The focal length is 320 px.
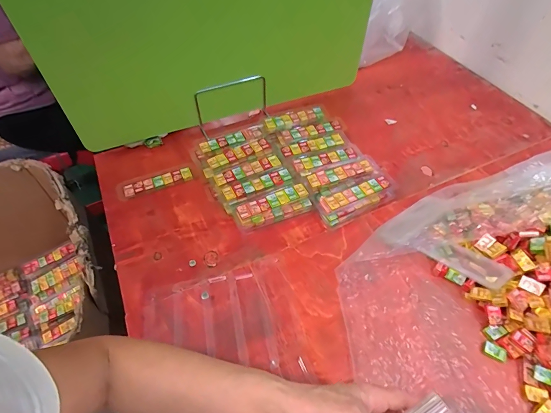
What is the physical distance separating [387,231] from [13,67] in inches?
40.43

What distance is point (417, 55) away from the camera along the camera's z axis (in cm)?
90.0

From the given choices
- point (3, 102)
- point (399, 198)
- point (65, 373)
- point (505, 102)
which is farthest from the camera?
point (3, 102)

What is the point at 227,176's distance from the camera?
56.0cm

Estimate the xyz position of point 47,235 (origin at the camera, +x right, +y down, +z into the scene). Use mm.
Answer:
(-576, 74, 820)

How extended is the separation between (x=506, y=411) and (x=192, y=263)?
44.2 centimetres

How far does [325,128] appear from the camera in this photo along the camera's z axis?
2.105 feet

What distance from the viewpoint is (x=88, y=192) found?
1.449 meters

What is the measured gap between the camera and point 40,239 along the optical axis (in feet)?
2.690

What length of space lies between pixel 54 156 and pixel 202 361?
115.6 centimetres

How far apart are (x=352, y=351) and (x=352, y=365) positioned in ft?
0.056

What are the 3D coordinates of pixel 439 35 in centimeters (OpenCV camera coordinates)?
(46.3, -48.2, 91.6)

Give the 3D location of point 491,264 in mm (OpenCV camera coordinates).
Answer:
(301, 81, 452)

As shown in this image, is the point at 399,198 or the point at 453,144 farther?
the point at 453,144

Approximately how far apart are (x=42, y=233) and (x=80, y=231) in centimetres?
30.9

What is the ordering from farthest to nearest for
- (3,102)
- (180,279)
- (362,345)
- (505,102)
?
(3,102) → (505,102) → (180,279) → (362,345)

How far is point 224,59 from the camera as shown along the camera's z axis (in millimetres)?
554

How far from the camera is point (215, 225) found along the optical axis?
1.785ft

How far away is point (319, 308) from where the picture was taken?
45.5 cm

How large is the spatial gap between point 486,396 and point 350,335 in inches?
6.67

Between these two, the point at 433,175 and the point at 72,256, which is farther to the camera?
the point at 72,256

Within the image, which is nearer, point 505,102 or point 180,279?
point 180,279

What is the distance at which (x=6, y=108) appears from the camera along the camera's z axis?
1.006 metres
